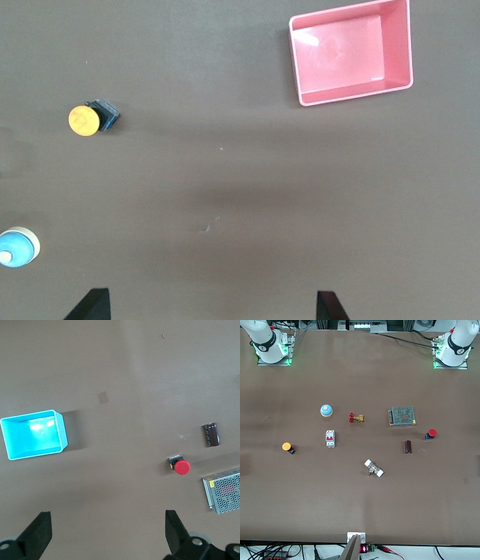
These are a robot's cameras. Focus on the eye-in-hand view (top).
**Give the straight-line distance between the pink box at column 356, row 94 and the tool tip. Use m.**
Around 0.368 meters.

